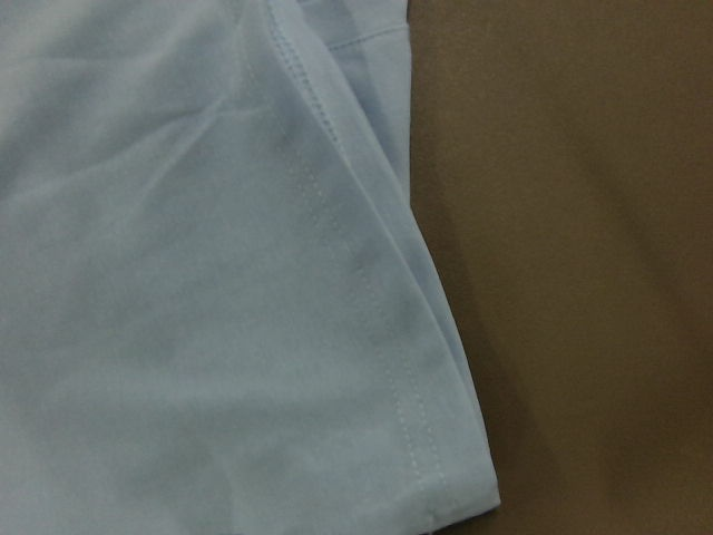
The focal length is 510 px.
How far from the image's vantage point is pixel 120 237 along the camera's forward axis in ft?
0.554

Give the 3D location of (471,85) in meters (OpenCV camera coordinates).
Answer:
(0.036, -0.057, 0.163)

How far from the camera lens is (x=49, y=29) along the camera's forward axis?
0.573ft

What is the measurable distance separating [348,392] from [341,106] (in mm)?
90

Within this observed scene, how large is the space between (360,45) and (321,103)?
0.87 inches

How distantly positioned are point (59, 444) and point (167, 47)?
13.4 cm

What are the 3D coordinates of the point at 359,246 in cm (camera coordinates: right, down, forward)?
(0.0, -0.6, 16.0)

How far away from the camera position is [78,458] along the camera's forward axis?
166mm

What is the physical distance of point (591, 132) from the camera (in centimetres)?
15.9

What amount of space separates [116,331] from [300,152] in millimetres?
83

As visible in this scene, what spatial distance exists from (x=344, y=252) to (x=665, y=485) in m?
0.118

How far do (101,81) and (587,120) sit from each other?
0.518 feet

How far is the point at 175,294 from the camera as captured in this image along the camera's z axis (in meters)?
0.166

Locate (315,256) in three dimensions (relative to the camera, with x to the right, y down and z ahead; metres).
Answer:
(-0.013, -0.003, 0.162)

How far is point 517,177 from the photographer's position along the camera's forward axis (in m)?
0.160

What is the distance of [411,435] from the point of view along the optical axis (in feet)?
0.507

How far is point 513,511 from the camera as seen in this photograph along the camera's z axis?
156 mm

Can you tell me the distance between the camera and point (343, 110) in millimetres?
163
